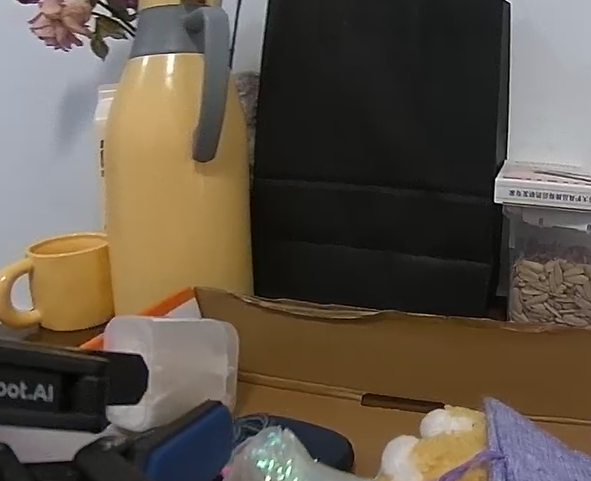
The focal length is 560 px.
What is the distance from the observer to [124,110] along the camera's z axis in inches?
18.68

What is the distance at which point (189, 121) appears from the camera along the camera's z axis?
46.1 centimetres

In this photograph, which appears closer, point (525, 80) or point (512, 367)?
point (512, 367)

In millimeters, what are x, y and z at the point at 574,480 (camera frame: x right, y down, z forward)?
(95, 85, 167)

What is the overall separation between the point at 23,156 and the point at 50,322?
52.7 cm

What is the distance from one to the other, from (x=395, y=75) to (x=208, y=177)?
200 millimetres

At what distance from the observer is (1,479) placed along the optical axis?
77mm

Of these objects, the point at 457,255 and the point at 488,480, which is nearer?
the point at 488,480

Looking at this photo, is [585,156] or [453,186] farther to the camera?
[585,156]

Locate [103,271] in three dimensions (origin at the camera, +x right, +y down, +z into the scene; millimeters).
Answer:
(-190, 28, 531)

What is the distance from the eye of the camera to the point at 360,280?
0.558 metres

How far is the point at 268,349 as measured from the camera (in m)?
0.405

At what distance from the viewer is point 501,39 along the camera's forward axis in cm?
44.9

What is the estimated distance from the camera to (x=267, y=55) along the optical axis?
22.45 inches

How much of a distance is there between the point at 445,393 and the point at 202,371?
162 mm

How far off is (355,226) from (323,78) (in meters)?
0.152

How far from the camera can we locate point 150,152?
1.528 ft

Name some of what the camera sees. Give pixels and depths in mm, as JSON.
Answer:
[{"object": "purple pouch", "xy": [548, 474], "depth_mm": 169}]
